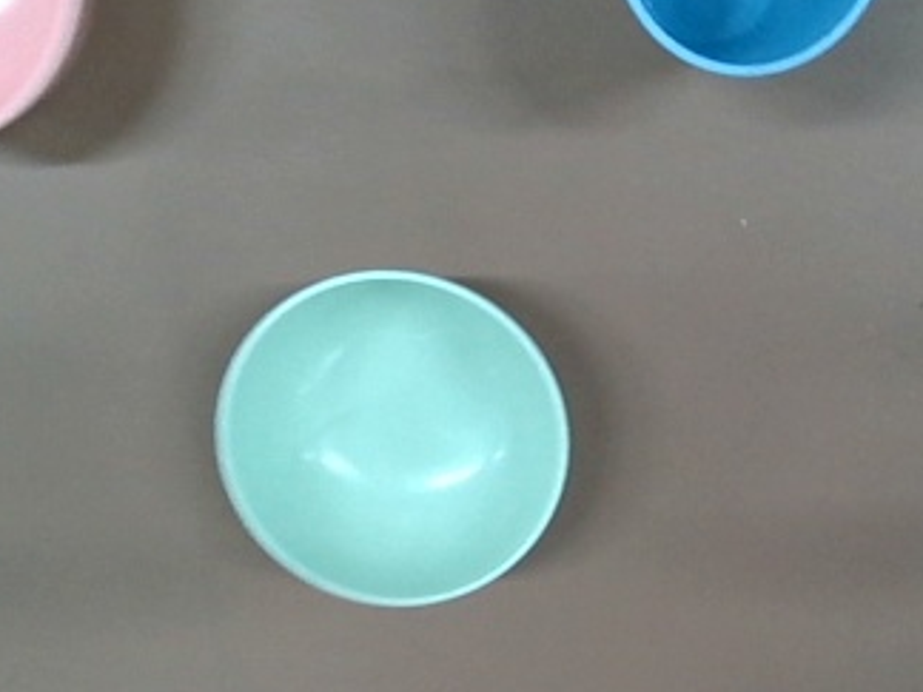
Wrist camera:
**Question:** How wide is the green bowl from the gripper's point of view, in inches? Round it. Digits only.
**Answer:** 5

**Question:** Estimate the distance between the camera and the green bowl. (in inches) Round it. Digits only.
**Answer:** 19

